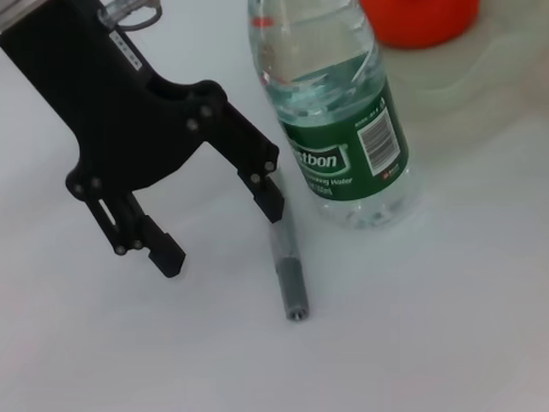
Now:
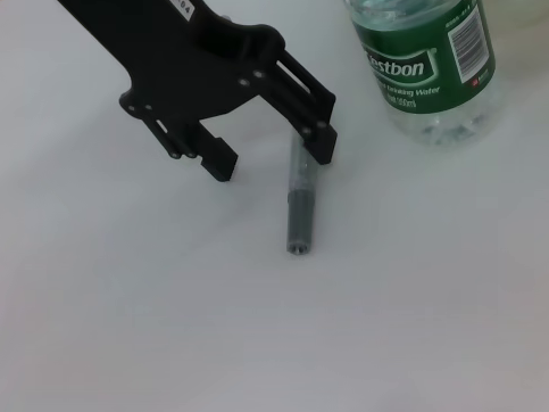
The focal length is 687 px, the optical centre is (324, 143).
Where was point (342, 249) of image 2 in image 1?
[264, 335]
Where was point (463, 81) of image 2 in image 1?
[374, 174]
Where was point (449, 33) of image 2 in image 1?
[359, 132]
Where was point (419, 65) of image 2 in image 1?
[333, 158]
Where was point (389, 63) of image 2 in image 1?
[306, 154]
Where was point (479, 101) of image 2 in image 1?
[392, 190]
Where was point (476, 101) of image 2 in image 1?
[389, 190]
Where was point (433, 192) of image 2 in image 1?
[351, 277]
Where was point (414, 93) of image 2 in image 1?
[329, 182]
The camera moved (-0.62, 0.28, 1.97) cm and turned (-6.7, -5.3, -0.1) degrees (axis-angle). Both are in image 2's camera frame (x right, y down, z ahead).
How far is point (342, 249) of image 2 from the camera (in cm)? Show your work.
In image 1: (264, 335)
Lens distortion: small
Corrected for the turn = (264, 335) rotated by (6.7, 5.3, 0.1) degrees = (328, 250)
Disparity in x = 328 - 342 = -14 px
Pixels from centre = 328 - 324 = 4 px
Depth = (focal length × move right - pixels from centre × move ahead) / disparity = (687 × (-0.62) - 4 × 1.97) / (-14) = (-425.94 - 7.88) / (-14) = -433.82 / (-14) = 31.0 cm
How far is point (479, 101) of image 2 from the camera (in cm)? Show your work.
In image 1: (392, 190)
Lens distortion: small
Corrected for the turn = (392, 190) rotated by (6.7, 5.3, 0.1) degrees = (457, 110)
Disparity in x = 457 - 479 = -22 px
Pixels from centre = 457 - 324 = 133 px
Depth = (focal length × move right - pixels from centre × move ahead) / disparity = (687 × (-0.62) - 133 × 1.97) / (-22) = (-425.94 - 262.01) / (-22) = -687.95 / (-22) = 31.3 cm
